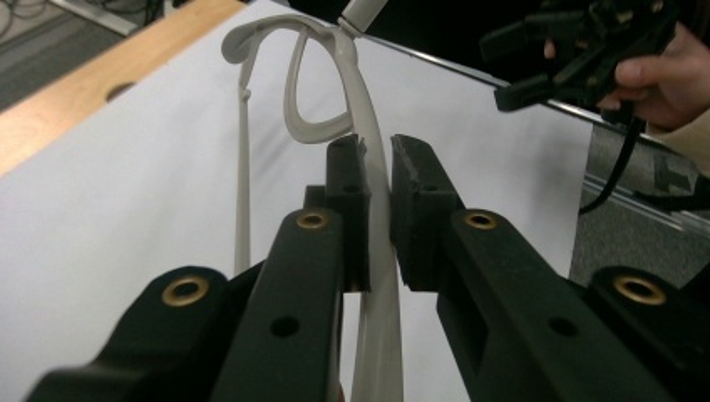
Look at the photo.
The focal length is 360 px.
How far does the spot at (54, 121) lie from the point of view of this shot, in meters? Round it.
0.40
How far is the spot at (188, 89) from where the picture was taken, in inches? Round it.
16
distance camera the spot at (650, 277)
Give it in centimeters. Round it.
6
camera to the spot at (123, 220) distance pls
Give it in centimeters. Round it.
32
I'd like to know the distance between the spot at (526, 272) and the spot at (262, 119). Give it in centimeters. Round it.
38
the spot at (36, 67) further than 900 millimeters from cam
Yep.
